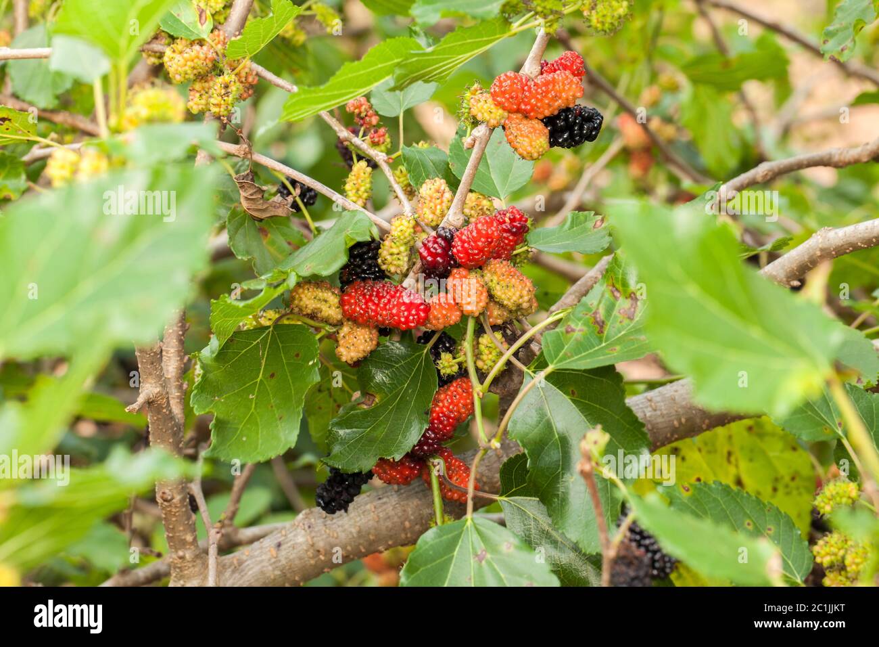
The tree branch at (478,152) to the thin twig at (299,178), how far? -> 58 mm
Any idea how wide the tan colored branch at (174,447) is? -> 12 mm
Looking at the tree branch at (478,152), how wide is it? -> 6 mm
